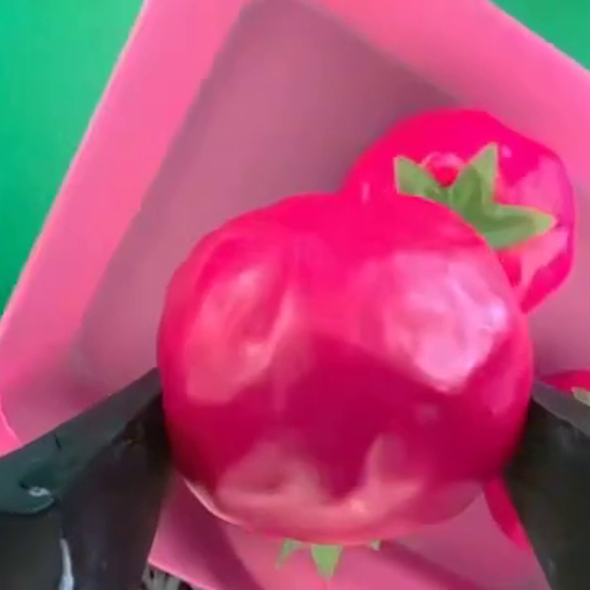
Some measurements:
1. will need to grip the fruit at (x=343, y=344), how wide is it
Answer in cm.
5.9
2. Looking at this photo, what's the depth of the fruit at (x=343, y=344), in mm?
76
